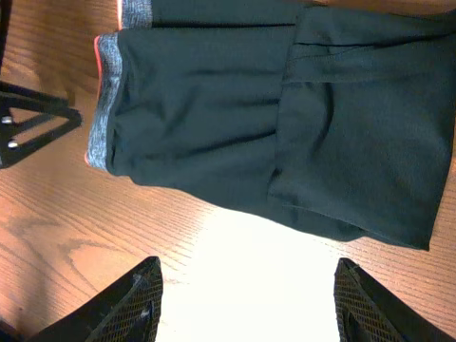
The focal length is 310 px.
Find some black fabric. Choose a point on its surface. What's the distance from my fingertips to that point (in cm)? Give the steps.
Where the fingertips would meet: at (248, 282), depth ≈ 9.5 cm
Black fabric: at (204, 118), depth ≈ 31.5 cm
Ahead = object depth − fingertip depth = 31.5 − 9.5 = 22.0 cm
Right of the fingertips ≈ -4.5 cm
Down from the fingertips ≈ -8.7 cm
Total distance = √(ahead² + right² + down²) = √(22.0² + (-4.5)² + (-8.7)²) = 24.1 cm
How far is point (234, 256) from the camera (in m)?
0.333
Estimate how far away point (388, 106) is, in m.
0.254
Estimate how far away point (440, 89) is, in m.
0.242
